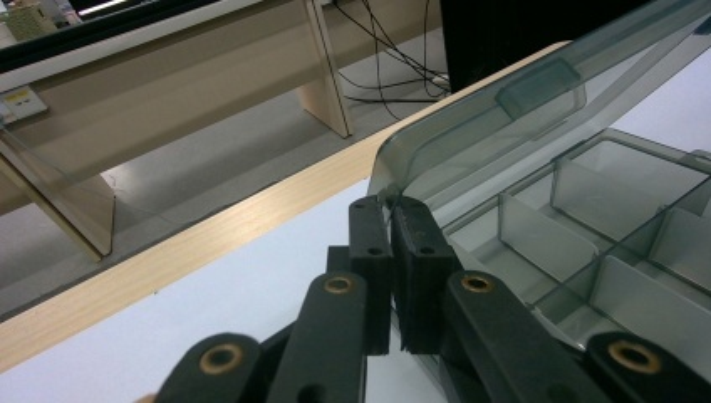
Q1. How far back from the lens is the spot at pixel (x=49, y=146)?
A1. 1.22 m

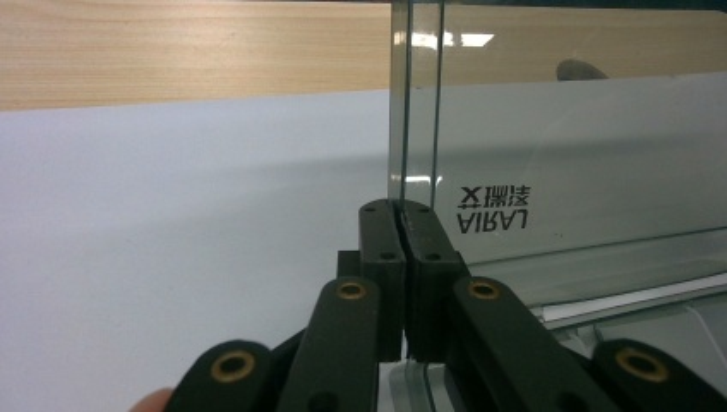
Q2. How far back from the lens is the spot at pixel (x=264, y=71)?
A2. 0.21 m

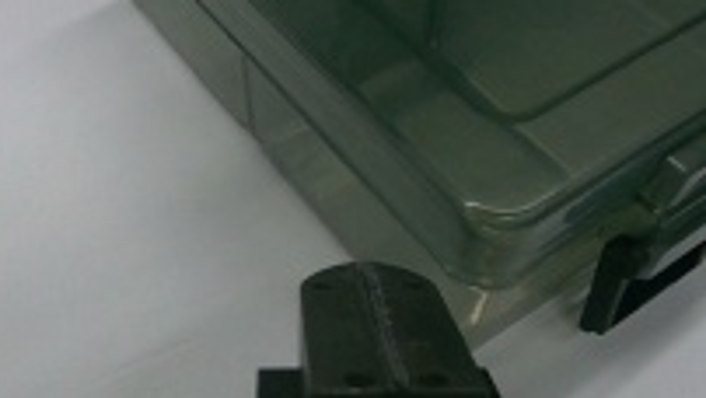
Q3. How far back from the lens is the spot at pixel (x=700, y=260)?
A3. 0.15 m

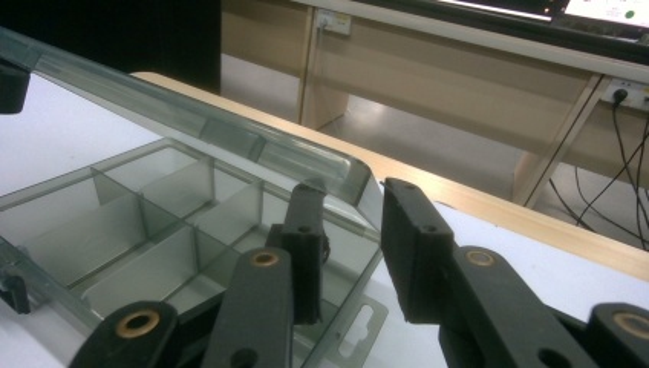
Q4. How far back from the lens is the spot at pixel (x=458, y=155)?
A4. 2.05 m

